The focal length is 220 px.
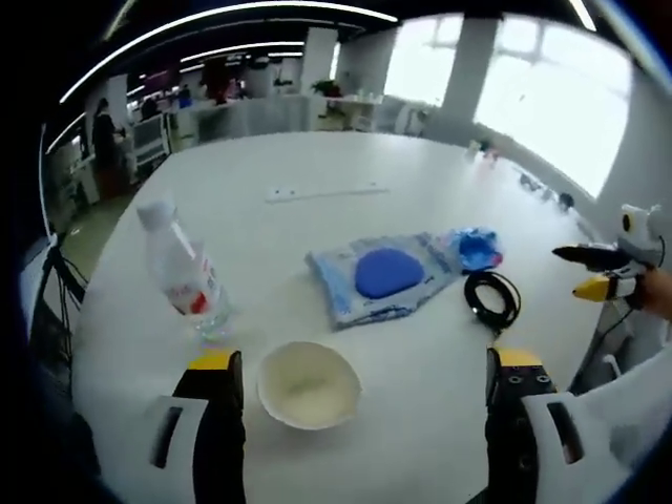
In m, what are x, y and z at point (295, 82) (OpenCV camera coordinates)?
(-1.419, -3.999, 3.761)

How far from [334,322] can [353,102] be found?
3.245 m

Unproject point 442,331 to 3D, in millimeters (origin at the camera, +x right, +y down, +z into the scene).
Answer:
(112, 96, 268)

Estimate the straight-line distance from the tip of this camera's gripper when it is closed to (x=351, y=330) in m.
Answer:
0.136

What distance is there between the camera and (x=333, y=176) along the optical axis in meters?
0.538

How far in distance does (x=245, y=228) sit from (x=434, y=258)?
32.7 centimetres

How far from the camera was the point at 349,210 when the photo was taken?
1.425 feet

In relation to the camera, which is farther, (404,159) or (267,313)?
(404,159)

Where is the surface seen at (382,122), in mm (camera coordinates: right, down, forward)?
(323, -1762, 2501)

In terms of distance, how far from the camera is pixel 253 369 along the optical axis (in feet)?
0.657

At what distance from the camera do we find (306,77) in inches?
147.53

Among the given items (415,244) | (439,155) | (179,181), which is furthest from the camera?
(439,155)

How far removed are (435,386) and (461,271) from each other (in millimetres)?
201

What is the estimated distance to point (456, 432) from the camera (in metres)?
0.171

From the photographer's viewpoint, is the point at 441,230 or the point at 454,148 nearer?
the point at 441,230

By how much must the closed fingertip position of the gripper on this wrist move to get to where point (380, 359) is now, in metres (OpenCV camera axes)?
(0.028, 0.064, 0.108)

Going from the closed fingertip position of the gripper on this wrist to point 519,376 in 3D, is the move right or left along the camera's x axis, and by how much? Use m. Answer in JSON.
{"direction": "right", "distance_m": 0.072}

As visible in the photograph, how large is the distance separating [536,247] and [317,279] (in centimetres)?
57.5

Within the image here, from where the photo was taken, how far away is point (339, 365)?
15.1cm

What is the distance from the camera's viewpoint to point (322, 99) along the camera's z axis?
2.503m

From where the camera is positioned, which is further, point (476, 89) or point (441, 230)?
point (476, 89)

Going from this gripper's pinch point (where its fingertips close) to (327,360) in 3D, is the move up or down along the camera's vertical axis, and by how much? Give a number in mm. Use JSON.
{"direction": "down", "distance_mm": 27}

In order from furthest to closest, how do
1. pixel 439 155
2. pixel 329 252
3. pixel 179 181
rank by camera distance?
pixel 439 155
pixel 179 181
pixel 329 252

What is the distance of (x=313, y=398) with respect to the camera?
0.590 feet

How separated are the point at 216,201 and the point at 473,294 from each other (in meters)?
0.531

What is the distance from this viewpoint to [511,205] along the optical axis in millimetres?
641

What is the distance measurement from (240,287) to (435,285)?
0.277 metres
